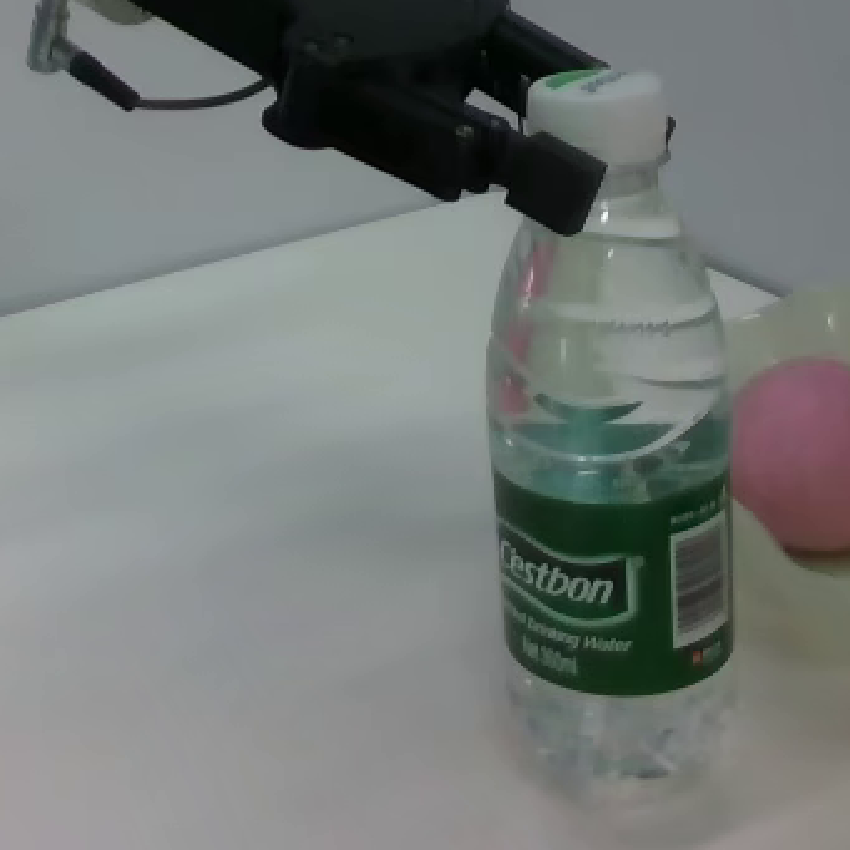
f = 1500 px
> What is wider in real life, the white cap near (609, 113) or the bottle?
bottle
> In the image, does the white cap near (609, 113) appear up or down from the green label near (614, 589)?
up
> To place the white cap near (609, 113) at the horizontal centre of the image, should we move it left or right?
left
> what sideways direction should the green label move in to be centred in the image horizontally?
left
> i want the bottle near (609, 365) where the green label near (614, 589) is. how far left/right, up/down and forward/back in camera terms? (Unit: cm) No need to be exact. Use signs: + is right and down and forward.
+0, +6, +2
